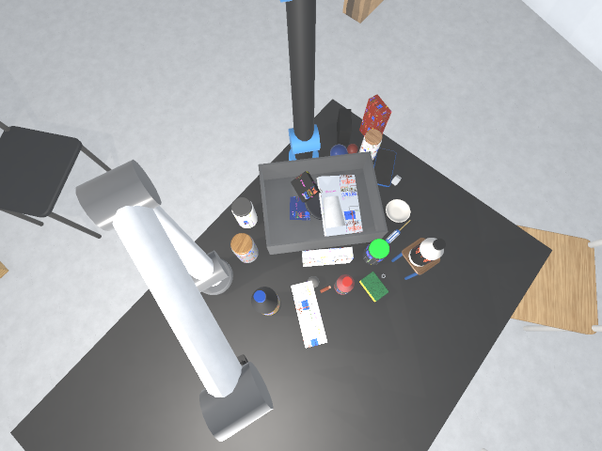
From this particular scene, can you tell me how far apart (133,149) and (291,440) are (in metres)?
1.989

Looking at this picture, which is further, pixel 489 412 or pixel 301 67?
pixel 489 412

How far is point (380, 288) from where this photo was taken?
1.113 metres

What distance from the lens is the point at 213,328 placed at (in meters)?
0.616

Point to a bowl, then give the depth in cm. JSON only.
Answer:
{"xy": [398, 210], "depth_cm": 122.6}

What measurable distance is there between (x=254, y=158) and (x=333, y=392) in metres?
1.552

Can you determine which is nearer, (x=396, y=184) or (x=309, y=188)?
(x=309, y=188)

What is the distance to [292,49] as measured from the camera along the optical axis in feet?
2.685

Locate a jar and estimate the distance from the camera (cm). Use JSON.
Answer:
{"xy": [244, 247], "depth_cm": 103.9}

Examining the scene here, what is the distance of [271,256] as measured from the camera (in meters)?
1.177

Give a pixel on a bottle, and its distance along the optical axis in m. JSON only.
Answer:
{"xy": [267, 303], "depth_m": 0.906}

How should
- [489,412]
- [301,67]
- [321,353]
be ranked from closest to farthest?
[301,67], [321,353], [489,412]

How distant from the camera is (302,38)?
78.3 cm

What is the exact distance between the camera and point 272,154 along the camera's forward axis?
7.181 ft

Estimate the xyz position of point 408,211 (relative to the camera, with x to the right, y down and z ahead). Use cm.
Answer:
(39.5, -5.0, 120.8)

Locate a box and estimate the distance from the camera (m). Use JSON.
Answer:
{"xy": [305, 187], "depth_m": 1.124}

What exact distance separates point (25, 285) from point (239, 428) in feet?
6.572

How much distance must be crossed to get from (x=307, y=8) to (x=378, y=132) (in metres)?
0.540

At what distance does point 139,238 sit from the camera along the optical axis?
0.587m

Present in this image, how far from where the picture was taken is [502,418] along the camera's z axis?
1728 mm

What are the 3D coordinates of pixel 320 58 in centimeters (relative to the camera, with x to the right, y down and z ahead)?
(14.2, -123.1, 242.7)
